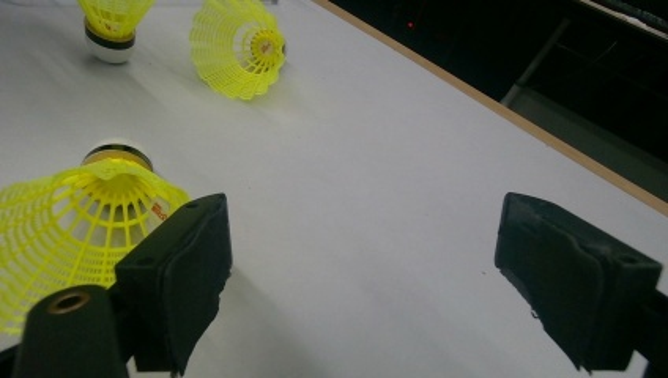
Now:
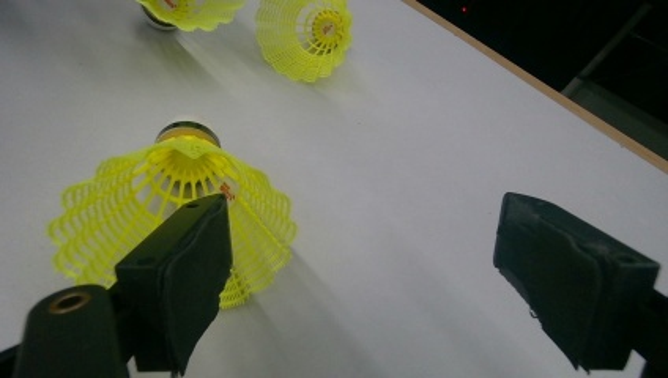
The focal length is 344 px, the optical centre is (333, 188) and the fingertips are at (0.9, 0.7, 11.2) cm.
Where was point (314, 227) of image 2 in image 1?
[255, 241]
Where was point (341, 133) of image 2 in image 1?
[279, 147]
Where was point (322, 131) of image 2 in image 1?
[260, 147]
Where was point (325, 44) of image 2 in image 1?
[263, 63]
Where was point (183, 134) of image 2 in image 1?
[110, 157]
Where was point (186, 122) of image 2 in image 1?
[114, 144]
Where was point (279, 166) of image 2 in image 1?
[217, 183]
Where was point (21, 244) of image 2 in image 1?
out of view
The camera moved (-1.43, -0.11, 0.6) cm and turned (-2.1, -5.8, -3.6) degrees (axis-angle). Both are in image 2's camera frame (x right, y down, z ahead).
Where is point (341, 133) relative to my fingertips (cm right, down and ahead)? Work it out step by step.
Same point in image 1: (279, 147)
Lens distortion: small
With the camera's turn undone = (279, 147) rotated by (2.1, 5.8, 3.6) degrees = (317, 132)
Parallax in x = 317 - 341 = -24 px
Pixels from centre = 317 - 333 = -16 px
Depth = (focal length * move right - pixels from centre * move ahead) / parallax = (344 * (-1.43) - (-16) * 0.6) / (-24) = (-491.92 - (-9.6)) / (-24) = -482.32 / (-24) = 20.1 cm
Right of the camera = (x - centre x) * depth / focal length = (341 - 333) * 20.1 / 344 = 0.5 cm
Down from the camera = (y - centre y) * depth / focal length = (133 - 188) * 20.1 / 344 = -3.2 cm
Offset = (right, down, depth) - fingertips = (0.5, -3.2, 20.1) - (0.9, 0.7, 11.2) = (-0.4, -3.9, 8.9) cm
Would the fingertips close on that exact spot? no
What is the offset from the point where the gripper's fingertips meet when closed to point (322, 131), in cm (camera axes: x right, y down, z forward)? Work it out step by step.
Same point in image 1: (260, 147)
Lens distortion: small
With the camera's turn undone = (260, 147) rotated by (2.1, 5.8, 3.6) degrees = (299, 132)
Parallax in x = 299 - 322 = -23 px
Pixels from centre = 299 - 333 = -34 px
Depth = (focal length * move right - pixels from centre * move ahead) / parallax = (344 * (-1.43) - (-34) * 0.6) / (-23) = (-491.92 - (-20.4)) / (-23) = -471.52 / (-23) = 20.5 cm
Right of the camera = (x - centre x) * depth / focal length = (322 - 333) * 20.5 / 344 = -0.7 cm
Down from the camera = (y - centre y) * depth / focal length = (131 - 188) * 20.5 / 344 = -3.4 cm
Offset = (right, down, depth) - fingertips = (-0.7, -3.4, 20.5) - (0.9, 0.7, 11.2) = (-1.6, -4.1, 9.3) cm
Would the fingertips close on that exact spot? no
